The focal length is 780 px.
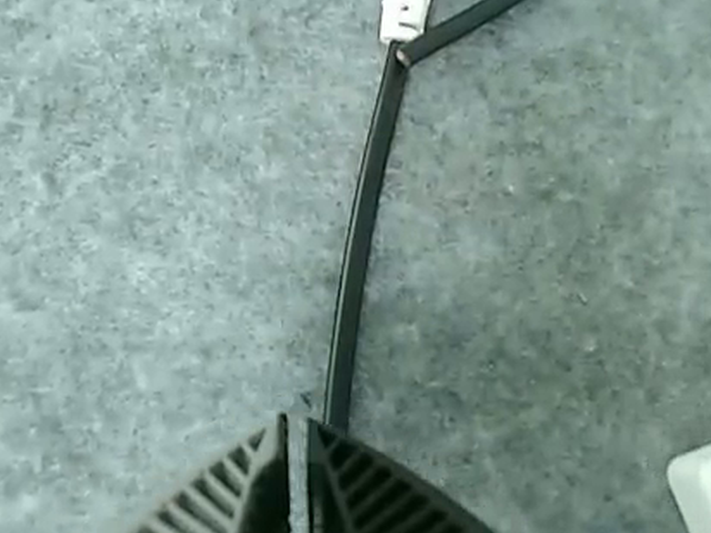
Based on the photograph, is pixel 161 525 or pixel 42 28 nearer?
pixel 161 525

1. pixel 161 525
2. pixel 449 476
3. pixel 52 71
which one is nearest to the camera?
pixel 161 525

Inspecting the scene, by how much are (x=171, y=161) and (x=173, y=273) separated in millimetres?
26

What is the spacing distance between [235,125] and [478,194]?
0.058 metres

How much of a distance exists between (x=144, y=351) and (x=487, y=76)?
0.100m

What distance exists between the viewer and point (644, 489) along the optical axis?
161 millimetres

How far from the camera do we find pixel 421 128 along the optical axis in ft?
0.590

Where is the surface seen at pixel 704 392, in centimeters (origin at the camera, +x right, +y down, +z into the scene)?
(7.5, 2.7, 16.5)

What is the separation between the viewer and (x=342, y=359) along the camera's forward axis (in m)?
0.168

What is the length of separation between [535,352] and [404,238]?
38 millimetres

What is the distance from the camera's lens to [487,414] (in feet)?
0.545

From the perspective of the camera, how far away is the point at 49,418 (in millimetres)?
170

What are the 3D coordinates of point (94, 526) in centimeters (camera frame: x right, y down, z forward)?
(-5.6, 5.6, 16.5)

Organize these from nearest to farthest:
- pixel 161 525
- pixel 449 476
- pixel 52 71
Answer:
pixel 161 525, pixel 449 476, pixel 52 71

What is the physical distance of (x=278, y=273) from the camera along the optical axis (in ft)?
0.574

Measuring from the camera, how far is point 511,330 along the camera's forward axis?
0.557 feet

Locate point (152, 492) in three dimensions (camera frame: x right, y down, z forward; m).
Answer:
(-0.044, 0.049, 0.166)

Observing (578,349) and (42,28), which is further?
(42,28)

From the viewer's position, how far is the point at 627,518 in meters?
0.160

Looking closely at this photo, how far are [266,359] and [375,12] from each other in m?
0.085

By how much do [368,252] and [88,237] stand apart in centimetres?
6.3

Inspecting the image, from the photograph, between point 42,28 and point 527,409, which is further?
point 42,28

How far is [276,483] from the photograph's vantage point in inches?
4.38
